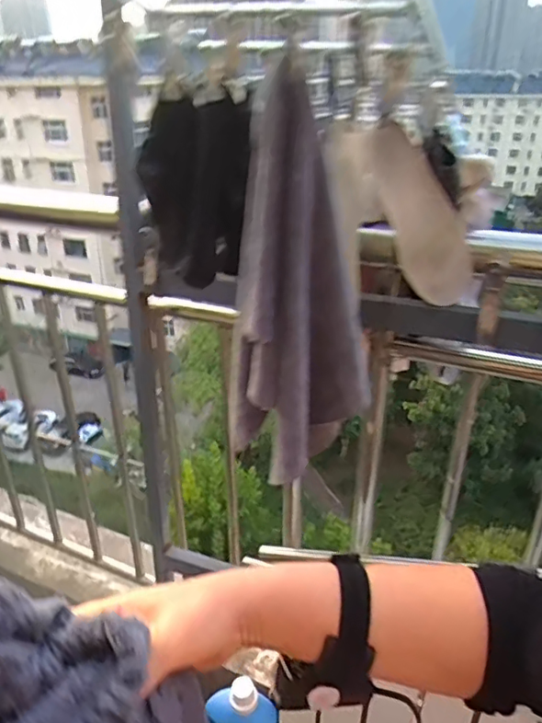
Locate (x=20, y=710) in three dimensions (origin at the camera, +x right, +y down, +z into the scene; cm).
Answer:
(-12.9, 18.0, 27.8)

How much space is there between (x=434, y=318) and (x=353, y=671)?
434mm

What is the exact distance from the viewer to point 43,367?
4.073ft

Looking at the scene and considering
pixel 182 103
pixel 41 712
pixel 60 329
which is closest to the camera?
pixel 41 712

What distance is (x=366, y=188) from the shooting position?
26.11 inches

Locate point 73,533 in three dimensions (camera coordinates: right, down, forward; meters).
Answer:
(-0.594, 0.516, 1.620)

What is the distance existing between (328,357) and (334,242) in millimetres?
122

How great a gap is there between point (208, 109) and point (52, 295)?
24.85 inches

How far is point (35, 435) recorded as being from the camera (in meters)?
1.278

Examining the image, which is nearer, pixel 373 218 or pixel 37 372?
pixel 373 218

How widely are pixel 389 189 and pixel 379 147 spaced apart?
49 millimetres

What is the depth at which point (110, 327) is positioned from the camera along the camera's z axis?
1036mm

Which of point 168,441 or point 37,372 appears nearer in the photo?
point 168,441

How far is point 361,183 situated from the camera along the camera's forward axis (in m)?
0.658

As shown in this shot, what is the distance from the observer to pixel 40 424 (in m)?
1.298

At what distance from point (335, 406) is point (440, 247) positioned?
266 mm

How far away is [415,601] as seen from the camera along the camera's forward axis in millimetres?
370

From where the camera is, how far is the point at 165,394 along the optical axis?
103.4 cm

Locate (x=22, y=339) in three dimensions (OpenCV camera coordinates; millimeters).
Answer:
(-561, -49, 1214)

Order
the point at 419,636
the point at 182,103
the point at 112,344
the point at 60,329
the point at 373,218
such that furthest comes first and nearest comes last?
the point at 60,329 → the point at 112,344 → the point at 373,218 → the point at 182,103 → the point at 419,636

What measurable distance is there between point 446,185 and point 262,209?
0.292 meters

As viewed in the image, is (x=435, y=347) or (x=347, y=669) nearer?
(x=347, y=669)

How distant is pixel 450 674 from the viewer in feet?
1.189
